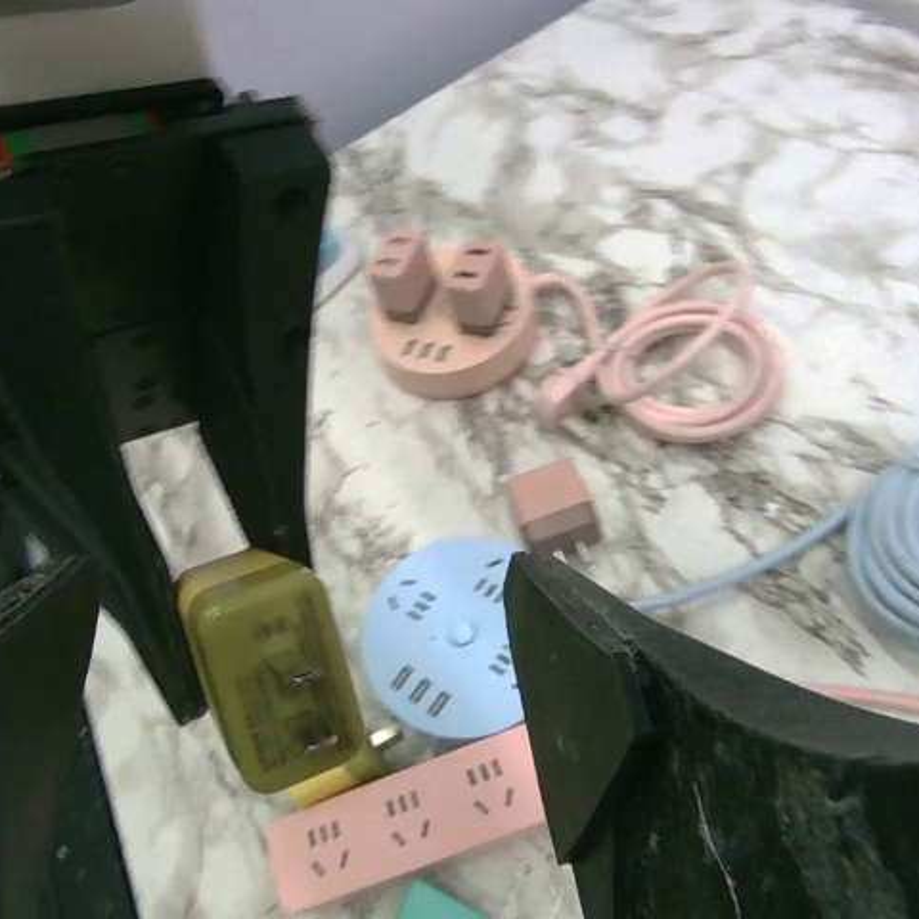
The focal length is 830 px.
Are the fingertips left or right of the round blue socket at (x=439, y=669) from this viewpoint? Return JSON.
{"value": "left"}
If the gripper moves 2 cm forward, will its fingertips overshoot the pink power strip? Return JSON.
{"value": false}
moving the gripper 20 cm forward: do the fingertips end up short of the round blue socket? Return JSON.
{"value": false}
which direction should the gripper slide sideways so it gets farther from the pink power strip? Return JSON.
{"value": "left"}
